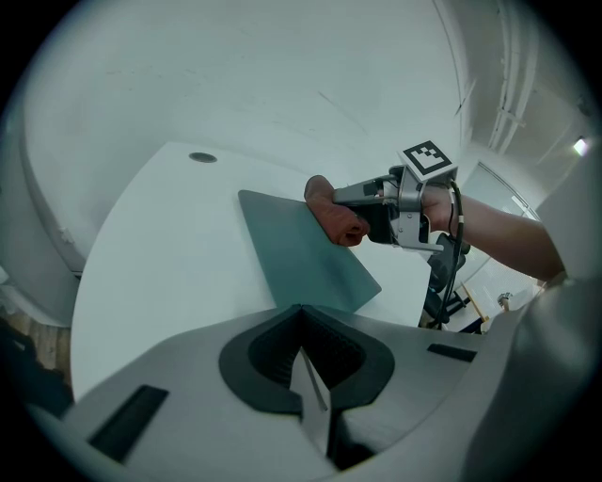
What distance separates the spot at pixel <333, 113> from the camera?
46.6 cm
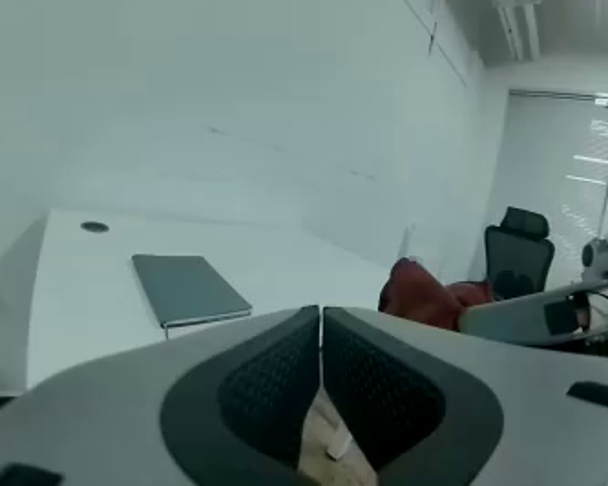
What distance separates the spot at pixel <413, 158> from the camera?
192.0 cm
